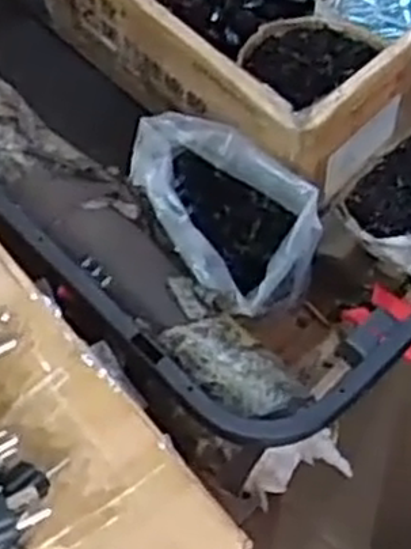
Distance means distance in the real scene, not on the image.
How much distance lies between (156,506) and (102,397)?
78mm

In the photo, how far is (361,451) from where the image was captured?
58.44 inches

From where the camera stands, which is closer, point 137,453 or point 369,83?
point 137,453

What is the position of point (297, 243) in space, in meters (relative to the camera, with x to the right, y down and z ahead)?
(0.078, -0.026, 0.802)

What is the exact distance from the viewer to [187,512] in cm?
58.5

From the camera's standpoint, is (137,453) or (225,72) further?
(225,72)

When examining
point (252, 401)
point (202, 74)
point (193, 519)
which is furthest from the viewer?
point (202, 74)

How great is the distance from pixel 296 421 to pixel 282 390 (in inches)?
1.47

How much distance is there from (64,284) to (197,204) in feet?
0.695

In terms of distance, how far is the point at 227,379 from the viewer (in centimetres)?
69.2

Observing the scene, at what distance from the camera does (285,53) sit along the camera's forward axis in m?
0.946

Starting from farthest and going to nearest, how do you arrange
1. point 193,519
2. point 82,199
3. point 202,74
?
1. point 202,74
2. point 82,199
3. point 193,519

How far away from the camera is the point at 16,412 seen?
624 millimetres

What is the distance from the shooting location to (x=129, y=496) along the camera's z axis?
0.593 metres

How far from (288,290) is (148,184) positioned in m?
0.149

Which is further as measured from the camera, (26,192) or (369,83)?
(369,83)

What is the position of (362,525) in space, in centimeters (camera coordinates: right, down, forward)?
(24.5, 38.9, 146.7)

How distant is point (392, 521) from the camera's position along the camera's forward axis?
147.0 centimetres

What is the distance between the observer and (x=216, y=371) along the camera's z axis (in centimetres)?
69.4

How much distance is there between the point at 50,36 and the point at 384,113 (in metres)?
0.399

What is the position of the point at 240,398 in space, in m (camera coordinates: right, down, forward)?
(0.026, 0.090, 0.686)

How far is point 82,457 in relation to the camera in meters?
0.607

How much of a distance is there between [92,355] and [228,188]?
289 millimetres
